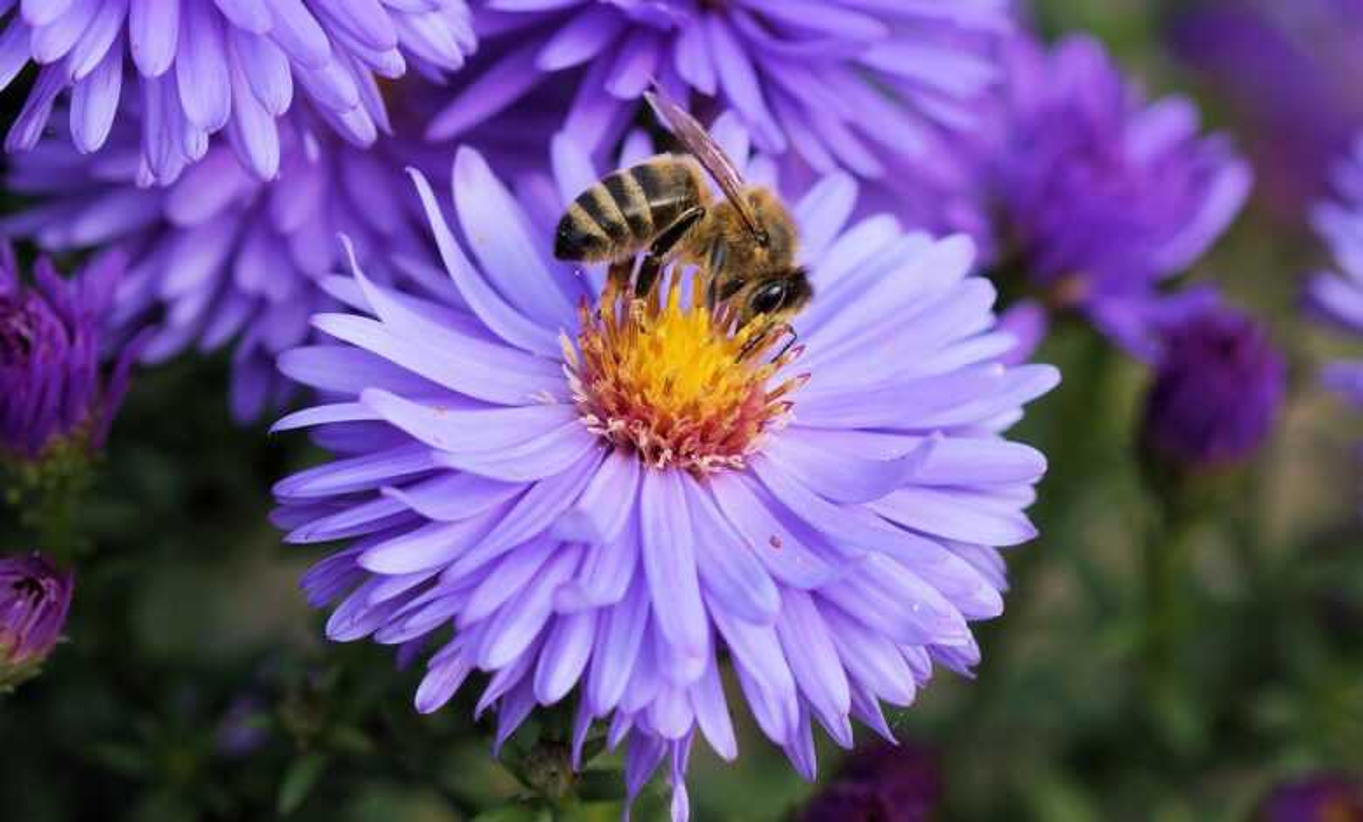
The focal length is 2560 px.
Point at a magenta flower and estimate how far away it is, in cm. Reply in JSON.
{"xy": [663, 480], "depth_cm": 13.1}
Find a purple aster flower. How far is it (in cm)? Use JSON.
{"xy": [1100, 188], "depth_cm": 16.4}
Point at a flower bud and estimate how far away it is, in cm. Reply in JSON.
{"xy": [1213, 392], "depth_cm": 15.8}
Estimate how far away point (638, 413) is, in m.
0.13
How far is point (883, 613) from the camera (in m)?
0.12
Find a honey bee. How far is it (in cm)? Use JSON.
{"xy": [691, 226], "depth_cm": 13.4}
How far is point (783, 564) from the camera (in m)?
0.12
